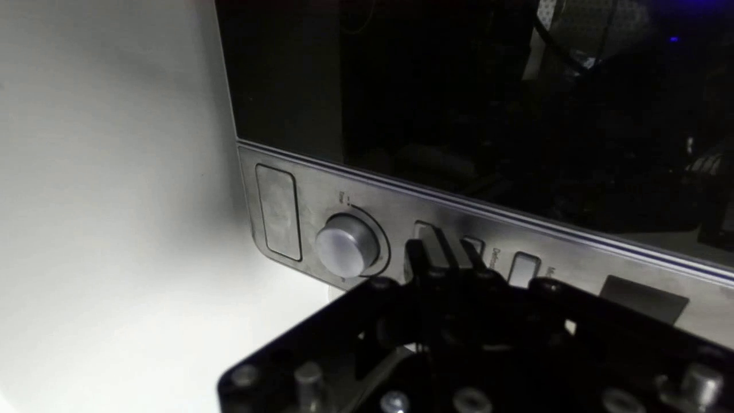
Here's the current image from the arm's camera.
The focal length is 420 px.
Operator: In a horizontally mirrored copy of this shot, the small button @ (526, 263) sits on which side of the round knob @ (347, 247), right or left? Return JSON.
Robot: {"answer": "left"}
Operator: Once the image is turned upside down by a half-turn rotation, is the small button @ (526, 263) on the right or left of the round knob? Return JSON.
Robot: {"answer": "left"}
